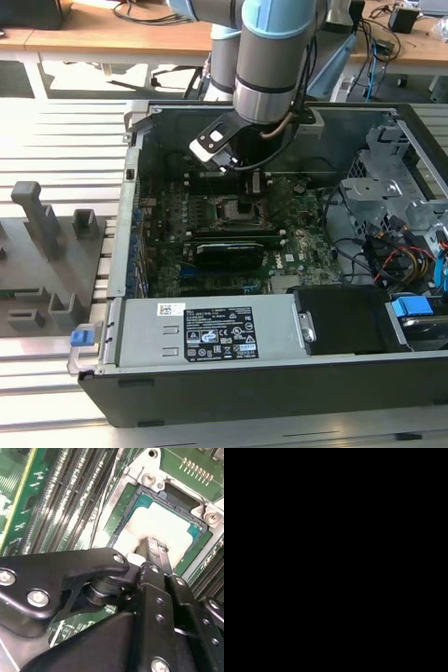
Given point (7, 621) and the cpu @ (153, 523), return the one farther from the camera. Answer: the cpu @ (153, 523)
How far is point (223, 456) from me, looking through this camera? Answer: roughly 131 millimetres
Compare point (83, 609) with point (7, 590): which one is closer to the camera? Answer: point (7, 590)
Could you work out the distance between point (197, 498) and the cpu @ (153, 523)? Answer: roughly 30 millimetres
How far apart, point to point, are point (77, 502) and point (7, 621)? Answer: roughly 102 millimetres
For this image, is point (8, 468) less than 80 millimetres away from the camera? Yes or no? Answer: no
Let me check the distance from point (8, 468) to point (7, 590). Answer: roughly 112 millimetres
